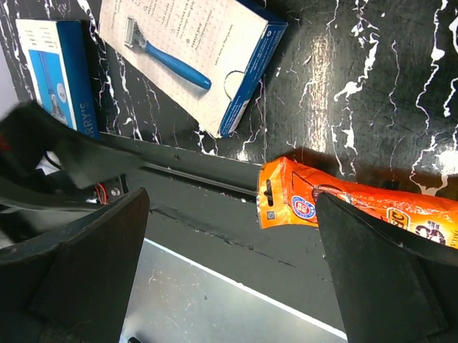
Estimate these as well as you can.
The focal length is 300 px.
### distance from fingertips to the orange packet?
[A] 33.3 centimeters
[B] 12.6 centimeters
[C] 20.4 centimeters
[B] 12.6 centimeters

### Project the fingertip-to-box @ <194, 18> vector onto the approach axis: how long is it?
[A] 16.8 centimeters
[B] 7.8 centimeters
[A] 16.8 centimeters

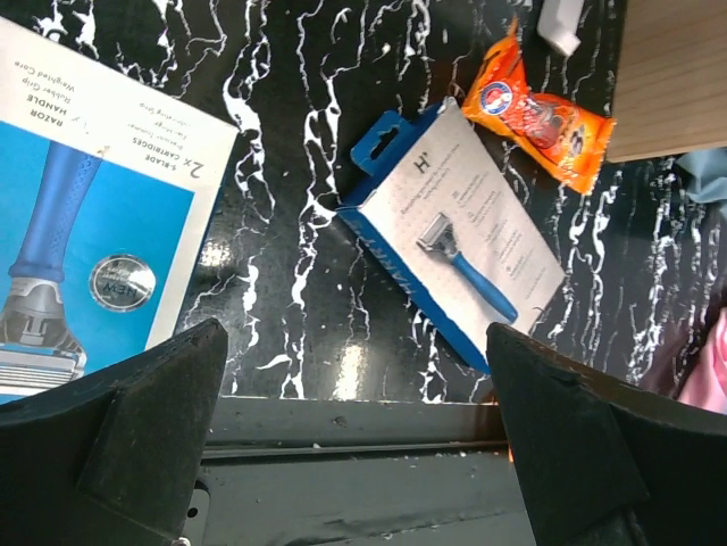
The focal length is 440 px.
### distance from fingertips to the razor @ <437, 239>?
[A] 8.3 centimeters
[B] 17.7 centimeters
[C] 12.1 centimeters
[B] 17.7 centimeters

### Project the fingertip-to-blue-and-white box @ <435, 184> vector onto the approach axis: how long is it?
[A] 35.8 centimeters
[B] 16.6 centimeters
[B] 16.6 centimeters

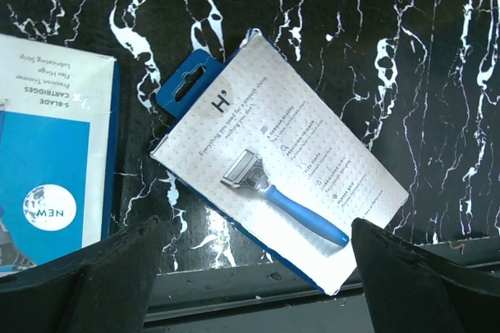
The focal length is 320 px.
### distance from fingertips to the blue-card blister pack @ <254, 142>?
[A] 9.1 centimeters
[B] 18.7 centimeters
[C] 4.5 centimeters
[A] 9.1 centimeters

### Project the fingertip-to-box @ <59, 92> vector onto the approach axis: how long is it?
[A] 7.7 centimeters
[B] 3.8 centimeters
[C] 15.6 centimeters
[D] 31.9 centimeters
[A] 7.7 centimeters

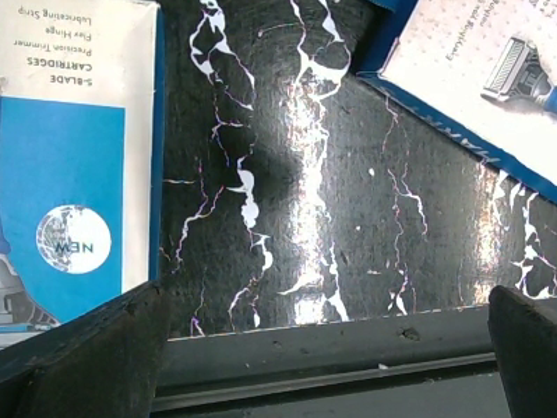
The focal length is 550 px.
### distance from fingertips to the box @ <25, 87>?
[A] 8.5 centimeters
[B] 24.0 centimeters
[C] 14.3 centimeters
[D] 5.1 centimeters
[C] 14.3 centimeters

